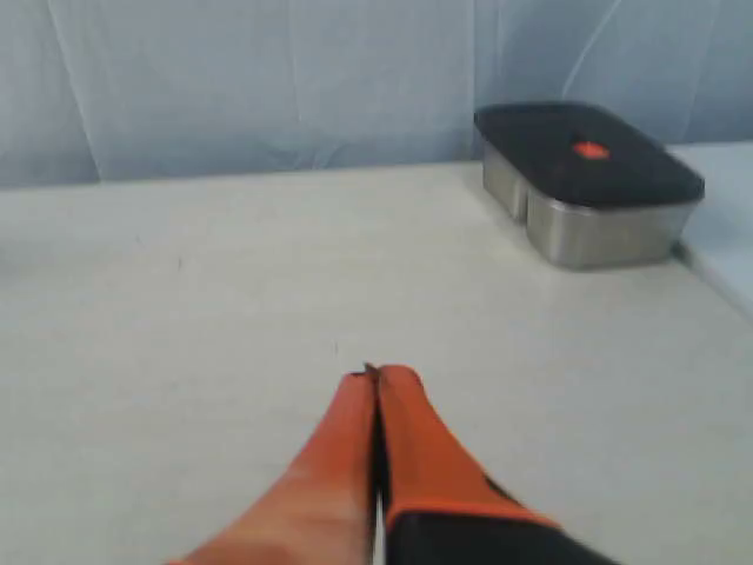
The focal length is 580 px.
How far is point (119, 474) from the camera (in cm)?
32.9
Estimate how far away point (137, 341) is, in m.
0.427
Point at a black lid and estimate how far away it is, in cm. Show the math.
Pixel: (585, 179)
Endpoints: (488, 140), (693, 172)
Size in the image = √((693 − 488)² + (172 − 140)²) = 207 px
Real size ≈ 18.8 cm
Depth = focal length × real size / size in the image = 580 × 18.8 / 207 = 52.7 cm
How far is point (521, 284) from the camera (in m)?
0.493
